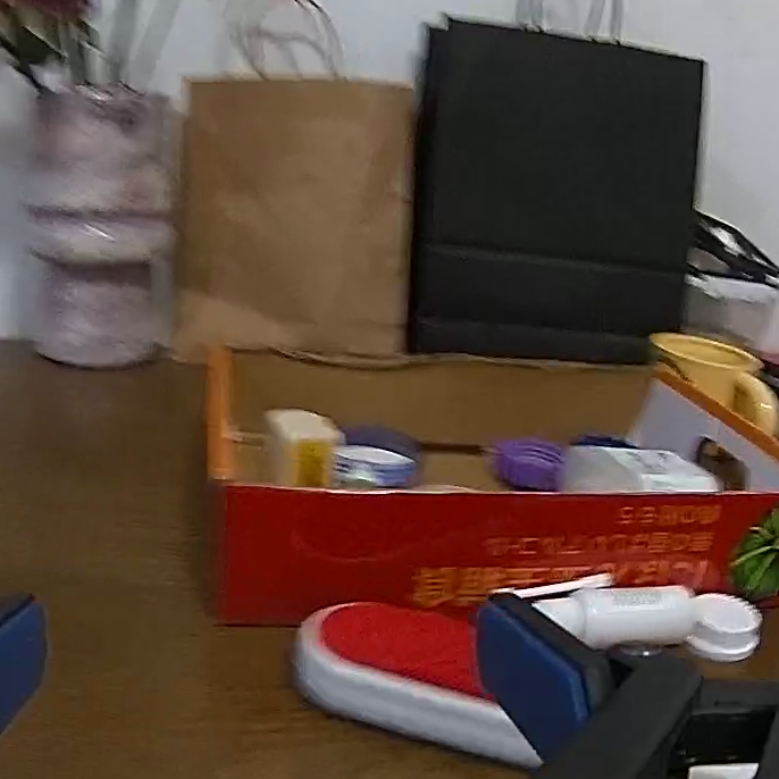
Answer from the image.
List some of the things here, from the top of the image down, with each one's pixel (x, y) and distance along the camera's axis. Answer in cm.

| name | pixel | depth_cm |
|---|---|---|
| black paper bag | [555, 174] | 68.7 |
| flower vase | [99, 198] | 68.4 |
| brown paper bag | [295, 207] | 74.3 |
| purple lid | [530, 463] | 53.0 |
| white bottle | [601, 618] | 35.1 |
| white round cap | [726, 628] | 35.2 |

